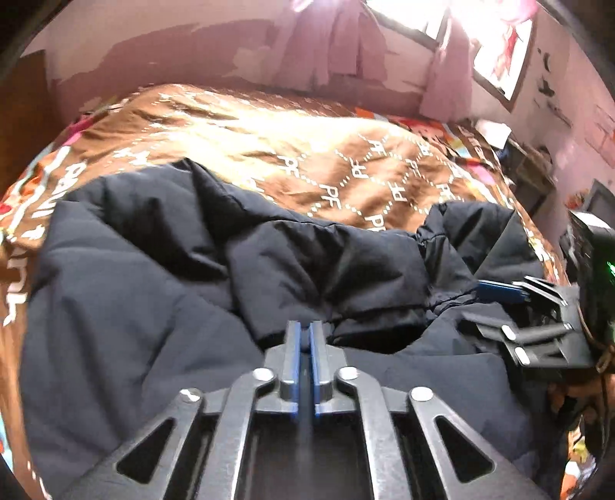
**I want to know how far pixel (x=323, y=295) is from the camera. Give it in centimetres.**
approx. 14.0 centimetres

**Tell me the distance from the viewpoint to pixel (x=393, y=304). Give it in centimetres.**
approx. 14.6 centimetres

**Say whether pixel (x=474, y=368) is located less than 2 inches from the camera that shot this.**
no

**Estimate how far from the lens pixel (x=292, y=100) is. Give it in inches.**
approx. 25.0 inches

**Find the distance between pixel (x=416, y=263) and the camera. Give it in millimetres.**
approx. 172 millimetres

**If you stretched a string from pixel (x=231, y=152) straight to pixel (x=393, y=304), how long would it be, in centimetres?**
approx. 27.4 centimetres

